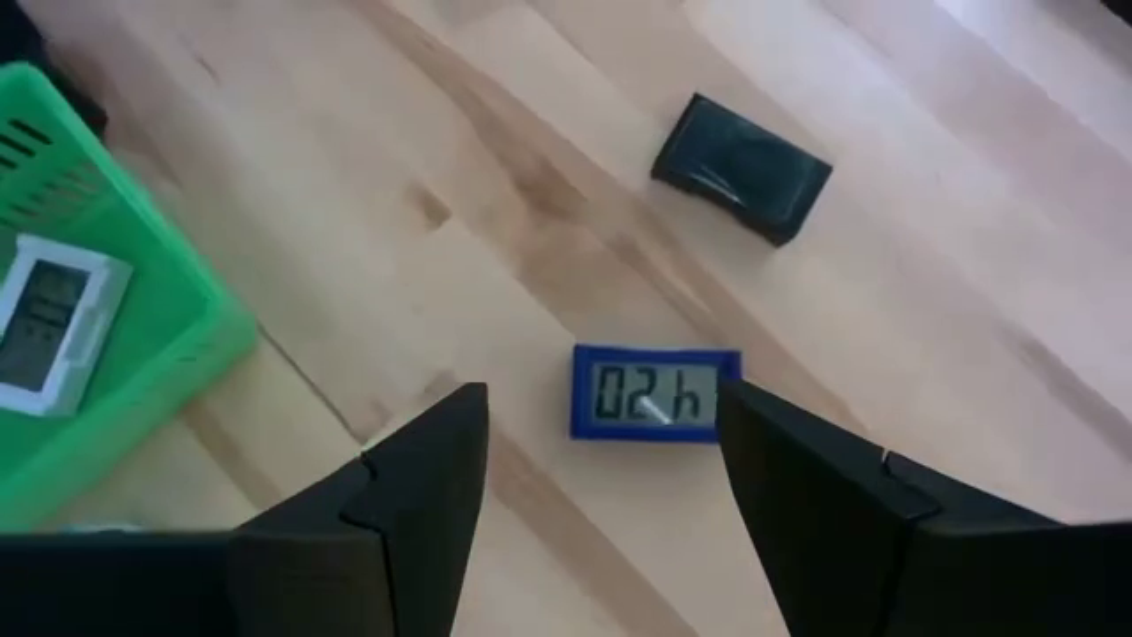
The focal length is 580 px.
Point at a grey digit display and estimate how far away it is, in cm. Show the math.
Position in the image: (655, 395)
Edge pixels: (654, 365), (654, 425)
Apparent span = 425 − 365 = 60 px
Actual span ≈ 2.2 cm
Distance = focal length × actual span / apparent span = 580 × 2.2 / 60 = 21.3 cm
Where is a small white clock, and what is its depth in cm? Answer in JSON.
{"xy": [64, 283], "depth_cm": 21.4}
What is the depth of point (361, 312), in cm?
22.9
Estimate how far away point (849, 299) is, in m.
0.23
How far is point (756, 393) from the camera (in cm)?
9.8
